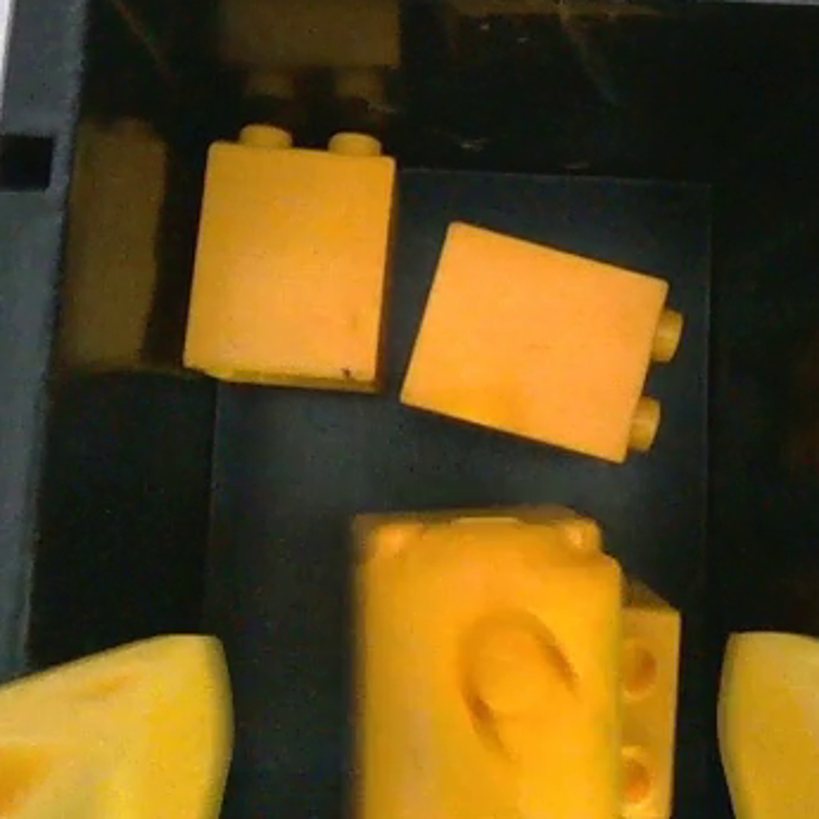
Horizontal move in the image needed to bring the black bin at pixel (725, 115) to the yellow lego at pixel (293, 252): left.
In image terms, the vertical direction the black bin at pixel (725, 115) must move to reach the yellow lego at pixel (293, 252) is down.
